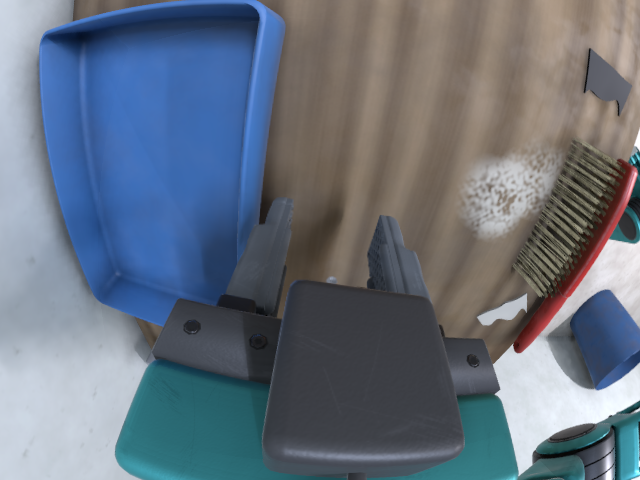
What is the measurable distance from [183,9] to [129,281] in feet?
1.034

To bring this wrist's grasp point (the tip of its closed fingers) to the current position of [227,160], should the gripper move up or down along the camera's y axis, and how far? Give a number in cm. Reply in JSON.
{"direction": "up", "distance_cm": 5.7}

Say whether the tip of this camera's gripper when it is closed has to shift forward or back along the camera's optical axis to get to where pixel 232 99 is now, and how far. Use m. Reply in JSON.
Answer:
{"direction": "forward", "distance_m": 0.026}

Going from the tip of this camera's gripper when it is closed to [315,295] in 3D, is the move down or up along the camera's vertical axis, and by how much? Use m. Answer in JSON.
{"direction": "down", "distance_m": 0.017}

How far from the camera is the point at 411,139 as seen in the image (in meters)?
0.195

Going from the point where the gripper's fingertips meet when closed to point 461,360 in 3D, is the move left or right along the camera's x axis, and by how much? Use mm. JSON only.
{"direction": "right", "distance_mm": 34}

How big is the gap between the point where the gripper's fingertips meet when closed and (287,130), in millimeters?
91

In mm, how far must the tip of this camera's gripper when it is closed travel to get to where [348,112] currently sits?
91

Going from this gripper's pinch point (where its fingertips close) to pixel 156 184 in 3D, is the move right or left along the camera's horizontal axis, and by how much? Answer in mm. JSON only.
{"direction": "left", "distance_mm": 159}

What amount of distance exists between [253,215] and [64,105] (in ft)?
0.692

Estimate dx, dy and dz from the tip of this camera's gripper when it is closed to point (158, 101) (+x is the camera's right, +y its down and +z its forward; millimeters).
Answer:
(-138, -105, 27)

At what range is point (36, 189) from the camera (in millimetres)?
167

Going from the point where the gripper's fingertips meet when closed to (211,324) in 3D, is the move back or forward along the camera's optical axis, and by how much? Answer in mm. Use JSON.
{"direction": "back", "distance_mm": 91}

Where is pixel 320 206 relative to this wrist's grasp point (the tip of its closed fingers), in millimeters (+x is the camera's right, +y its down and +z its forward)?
(-7, -21, 76)

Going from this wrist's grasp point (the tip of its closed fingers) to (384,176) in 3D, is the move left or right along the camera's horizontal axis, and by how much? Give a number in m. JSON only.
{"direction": "right", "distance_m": 0.043}

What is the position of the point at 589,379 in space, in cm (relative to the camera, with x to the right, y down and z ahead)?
(197.1, 102.0, 121.0)

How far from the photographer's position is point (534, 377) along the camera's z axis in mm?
1273

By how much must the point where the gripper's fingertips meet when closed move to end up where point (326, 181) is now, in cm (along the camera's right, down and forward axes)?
(-0.2, -3.9, 6.3)

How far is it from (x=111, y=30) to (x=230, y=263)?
0.253 meters

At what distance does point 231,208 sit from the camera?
238mm
